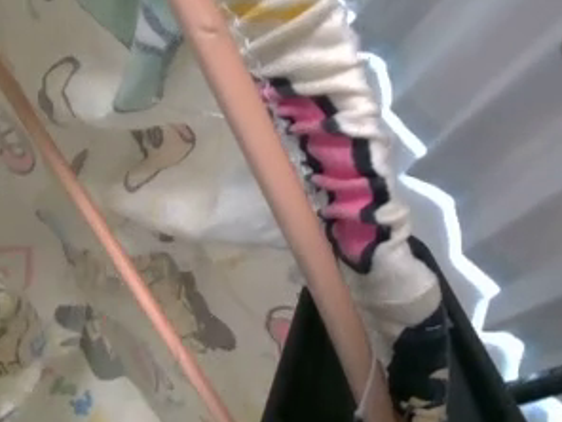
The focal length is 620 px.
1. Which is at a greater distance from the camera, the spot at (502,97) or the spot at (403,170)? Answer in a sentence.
The spot at (403,170) is deeper.
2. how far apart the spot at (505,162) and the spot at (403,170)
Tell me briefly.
Looks like 0.9 ft.
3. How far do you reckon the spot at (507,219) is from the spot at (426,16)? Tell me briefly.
About 1.7 ft.
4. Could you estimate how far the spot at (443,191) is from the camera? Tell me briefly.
About 4.9 ft from the camera.
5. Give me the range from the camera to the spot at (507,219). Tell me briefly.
Maybe 4.4 ft.
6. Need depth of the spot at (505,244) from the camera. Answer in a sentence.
It's 4.5 ft away.
